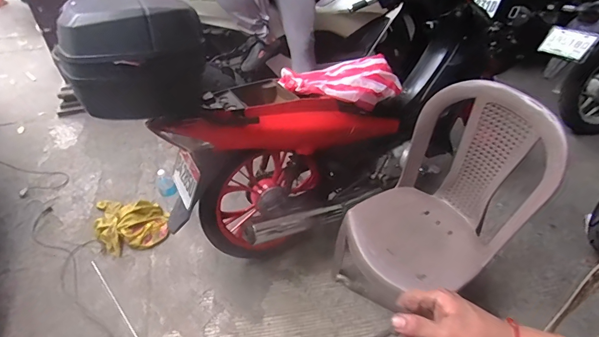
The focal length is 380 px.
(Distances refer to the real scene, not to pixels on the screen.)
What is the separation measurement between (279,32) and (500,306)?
1.60 meters

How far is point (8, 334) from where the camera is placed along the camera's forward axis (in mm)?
1468

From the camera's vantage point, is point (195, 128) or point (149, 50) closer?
point (149, 50)

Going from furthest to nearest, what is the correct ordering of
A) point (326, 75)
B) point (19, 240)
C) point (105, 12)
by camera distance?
point (19, 240), point (326, 75), point (105, 12)

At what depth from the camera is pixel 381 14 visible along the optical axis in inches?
81.99

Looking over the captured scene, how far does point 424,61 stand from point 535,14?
1178mm

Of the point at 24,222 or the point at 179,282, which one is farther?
the point at 24,222

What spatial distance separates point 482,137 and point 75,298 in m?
1.65

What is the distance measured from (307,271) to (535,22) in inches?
78.34

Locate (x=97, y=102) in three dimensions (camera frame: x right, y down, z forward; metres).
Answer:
(-0.484, -0.159, 0.890)

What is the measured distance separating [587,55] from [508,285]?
121.8 cm

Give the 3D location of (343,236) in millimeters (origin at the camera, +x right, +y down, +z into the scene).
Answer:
(145, 228, 1292)

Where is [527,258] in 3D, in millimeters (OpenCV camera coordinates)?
(946, 373, 1617)

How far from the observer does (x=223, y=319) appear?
1500mm

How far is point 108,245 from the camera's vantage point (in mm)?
1705

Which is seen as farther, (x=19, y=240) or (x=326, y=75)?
(x=19, y=240)

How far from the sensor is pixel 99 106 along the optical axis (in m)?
0.90

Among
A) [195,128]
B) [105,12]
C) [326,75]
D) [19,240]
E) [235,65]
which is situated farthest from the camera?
[235,65]

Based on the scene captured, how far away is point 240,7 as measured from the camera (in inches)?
70.42

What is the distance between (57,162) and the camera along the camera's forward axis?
6.916 feet

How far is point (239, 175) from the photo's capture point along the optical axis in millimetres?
1447

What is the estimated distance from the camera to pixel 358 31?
7.450 feet

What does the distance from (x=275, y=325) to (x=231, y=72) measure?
53.28 inches
